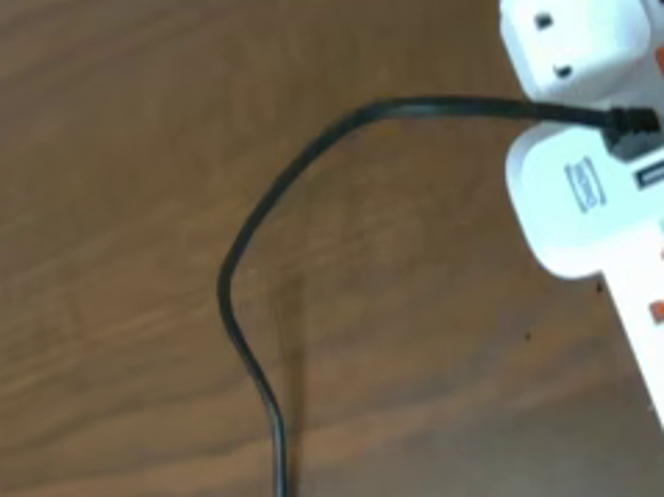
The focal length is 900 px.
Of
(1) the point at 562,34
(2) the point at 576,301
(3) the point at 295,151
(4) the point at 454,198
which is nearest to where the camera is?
(1) the point at 562,34

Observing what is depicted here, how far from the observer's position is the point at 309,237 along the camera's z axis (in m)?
0.373

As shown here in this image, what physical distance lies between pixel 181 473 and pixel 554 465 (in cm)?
16.2

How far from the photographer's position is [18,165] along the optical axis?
432 mm

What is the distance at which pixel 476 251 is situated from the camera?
34.4 cm

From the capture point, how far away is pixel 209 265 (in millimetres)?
391

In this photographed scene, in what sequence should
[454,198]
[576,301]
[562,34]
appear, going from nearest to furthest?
[562,34] → [576,301] → [454,198]

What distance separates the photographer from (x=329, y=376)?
36.7cm

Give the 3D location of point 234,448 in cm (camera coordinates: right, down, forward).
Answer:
(-4.0, 8.5, 38.3)

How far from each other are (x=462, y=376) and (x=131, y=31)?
0.679ft

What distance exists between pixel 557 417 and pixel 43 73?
27.3 centimetres

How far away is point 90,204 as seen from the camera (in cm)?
41.6

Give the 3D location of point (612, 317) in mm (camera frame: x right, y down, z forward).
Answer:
(104, 26, 322)

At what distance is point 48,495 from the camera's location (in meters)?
0.420

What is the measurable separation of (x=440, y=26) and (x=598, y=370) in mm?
146

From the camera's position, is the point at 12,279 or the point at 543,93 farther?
the point at 12,279

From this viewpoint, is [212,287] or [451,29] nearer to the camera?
[451,29]

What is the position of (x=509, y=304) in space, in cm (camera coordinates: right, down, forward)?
(6.8, 2.1, 33.8)

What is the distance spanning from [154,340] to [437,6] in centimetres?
18.3

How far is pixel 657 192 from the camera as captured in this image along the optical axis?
26.2 cm

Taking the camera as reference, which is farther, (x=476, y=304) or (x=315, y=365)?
(x=315, y=365)

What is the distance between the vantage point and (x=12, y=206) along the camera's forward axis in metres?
0.433

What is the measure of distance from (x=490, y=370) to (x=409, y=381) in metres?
0.033
